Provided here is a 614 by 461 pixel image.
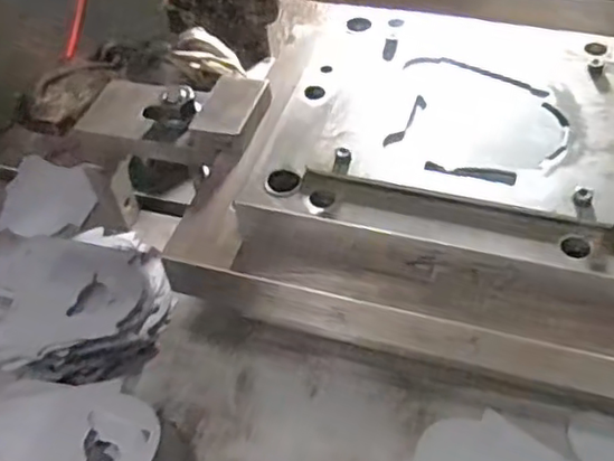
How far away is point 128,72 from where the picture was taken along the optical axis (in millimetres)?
899

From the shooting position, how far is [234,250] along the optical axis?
575 mm

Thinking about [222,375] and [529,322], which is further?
[222,375]

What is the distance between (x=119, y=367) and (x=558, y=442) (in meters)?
0.40

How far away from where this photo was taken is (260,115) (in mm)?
663

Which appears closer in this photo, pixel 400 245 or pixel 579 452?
pixel 400 245

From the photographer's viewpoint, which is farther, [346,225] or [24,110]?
[24,110]

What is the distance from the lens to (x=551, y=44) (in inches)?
25.36

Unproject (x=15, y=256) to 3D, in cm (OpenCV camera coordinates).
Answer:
(-28.6, 2.5, 70.3)

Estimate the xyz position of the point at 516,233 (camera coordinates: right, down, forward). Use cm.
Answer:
(15.0, 0.2, 50.8)

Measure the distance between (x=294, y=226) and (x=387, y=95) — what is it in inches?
6.03

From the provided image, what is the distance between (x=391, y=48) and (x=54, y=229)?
44.1cm

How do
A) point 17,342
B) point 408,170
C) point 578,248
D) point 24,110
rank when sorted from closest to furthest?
1. point 578,248
2. point 408,170
3. point 17,342
4. point 24,110

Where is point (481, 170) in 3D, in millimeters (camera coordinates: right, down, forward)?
(134, -46, 542)

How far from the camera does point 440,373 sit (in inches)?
25.32

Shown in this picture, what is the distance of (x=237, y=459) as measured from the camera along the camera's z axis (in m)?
0.61

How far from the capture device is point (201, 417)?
640 mm

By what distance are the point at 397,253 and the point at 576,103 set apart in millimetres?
202

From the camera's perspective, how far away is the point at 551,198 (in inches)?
20.25

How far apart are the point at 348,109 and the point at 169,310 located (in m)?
0.27

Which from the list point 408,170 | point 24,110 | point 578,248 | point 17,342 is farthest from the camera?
point 24,110

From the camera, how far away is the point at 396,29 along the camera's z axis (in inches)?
26.41

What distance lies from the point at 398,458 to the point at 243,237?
22.9cm
